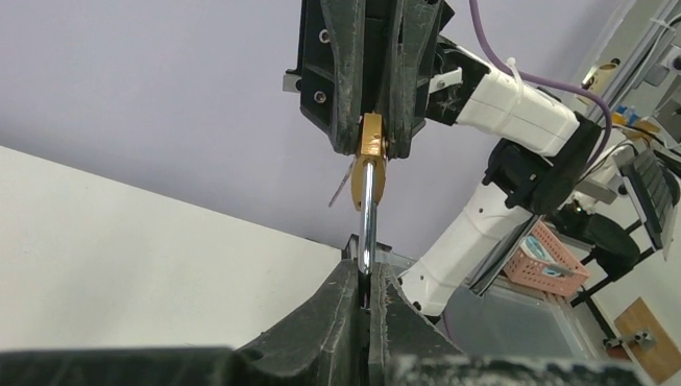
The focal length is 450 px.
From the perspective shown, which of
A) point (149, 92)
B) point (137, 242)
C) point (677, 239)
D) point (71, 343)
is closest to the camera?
point (71, 343)

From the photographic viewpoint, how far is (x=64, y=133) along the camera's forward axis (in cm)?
82.9

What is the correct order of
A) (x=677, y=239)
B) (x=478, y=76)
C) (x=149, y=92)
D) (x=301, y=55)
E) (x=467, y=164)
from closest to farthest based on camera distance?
(x=301, y=55) → (x=478, y=76) → (x=149, y=92) → (x=467, y=164) → (x=677, y=239)

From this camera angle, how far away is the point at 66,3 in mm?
728

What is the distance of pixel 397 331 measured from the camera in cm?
8.4

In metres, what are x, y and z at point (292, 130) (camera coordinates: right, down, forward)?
(-0.083, -0.109, 0.825)

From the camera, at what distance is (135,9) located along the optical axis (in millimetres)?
730

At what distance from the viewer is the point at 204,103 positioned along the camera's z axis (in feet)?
2.631

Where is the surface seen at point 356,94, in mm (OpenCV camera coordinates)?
(7, -38, 179)

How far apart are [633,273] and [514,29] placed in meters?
2.423

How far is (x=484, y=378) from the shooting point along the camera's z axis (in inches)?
1.23

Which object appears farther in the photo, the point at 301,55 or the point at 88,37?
the point at 88,37

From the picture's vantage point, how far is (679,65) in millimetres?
684

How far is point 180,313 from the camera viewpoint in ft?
2.101

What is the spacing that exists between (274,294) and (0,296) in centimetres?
34.5

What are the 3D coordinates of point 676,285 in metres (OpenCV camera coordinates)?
(1.821, 0.498, 2.249)

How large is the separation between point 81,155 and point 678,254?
2.776 metres

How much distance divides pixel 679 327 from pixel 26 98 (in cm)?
278.7

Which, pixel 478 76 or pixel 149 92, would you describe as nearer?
pixel 478 76

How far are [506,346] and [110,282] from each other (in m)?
0.689

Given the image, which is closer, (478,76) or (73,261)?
(478,76)

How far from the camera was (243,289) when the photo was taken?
721mm

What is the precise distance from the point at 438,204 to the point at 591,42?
0.411m
